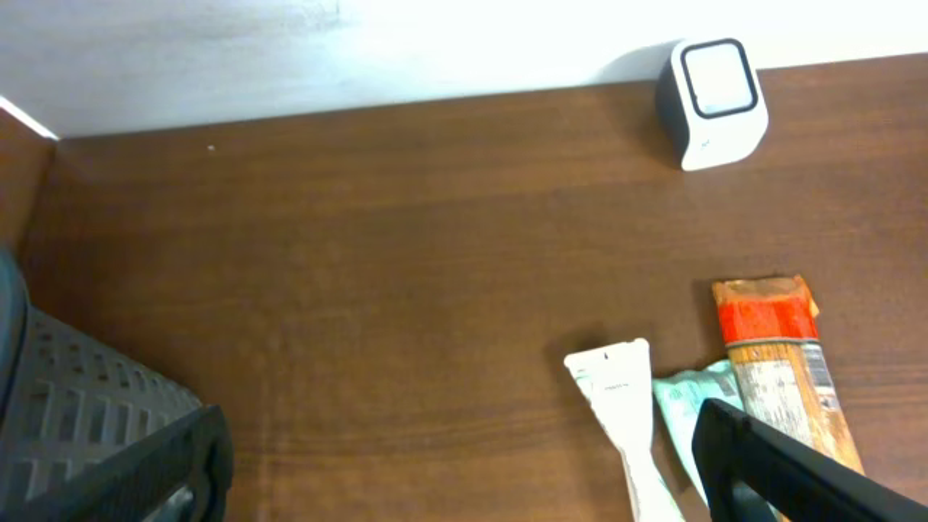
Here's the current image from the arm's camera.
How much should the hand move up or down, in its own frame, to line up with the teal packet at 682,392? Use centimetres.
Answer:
Down by 22.5 cm
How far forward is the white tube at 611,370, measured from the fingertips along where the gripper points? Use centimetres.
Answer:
27.7 cm
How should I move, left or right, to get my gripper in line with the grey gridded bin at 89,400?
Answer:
Left
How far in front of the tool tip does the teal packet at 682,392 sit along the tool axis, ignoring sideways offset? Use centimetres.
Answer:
26.5 cm
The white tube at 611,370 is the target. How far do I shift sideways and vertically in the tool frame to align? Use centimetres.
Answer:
Right by 13.4 cm; down by 21.0 cm
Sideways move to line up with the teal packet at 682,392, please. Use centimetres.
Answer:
Right by 19.9 cm
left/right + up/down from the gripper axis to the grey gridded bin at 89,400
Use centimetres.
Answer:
Left by 22.5 cm; down by 12.5 cm
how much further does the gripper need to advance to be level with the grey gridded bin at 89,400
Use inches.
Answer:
5.6 in
